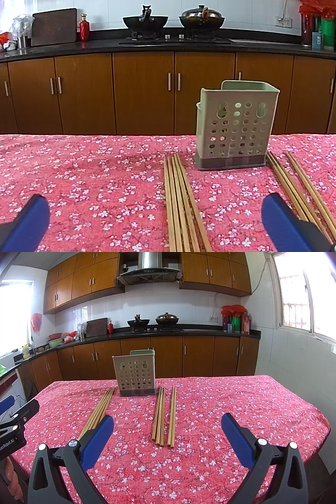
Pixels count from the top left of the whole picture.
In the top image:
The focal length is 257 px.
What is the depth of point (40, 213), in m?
0.10
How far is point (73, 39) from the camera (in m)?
1.94
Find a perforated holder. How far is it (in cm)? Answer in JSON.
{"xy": [235, 125], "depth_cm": 40.7}
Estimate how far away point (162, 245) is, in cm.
27.9
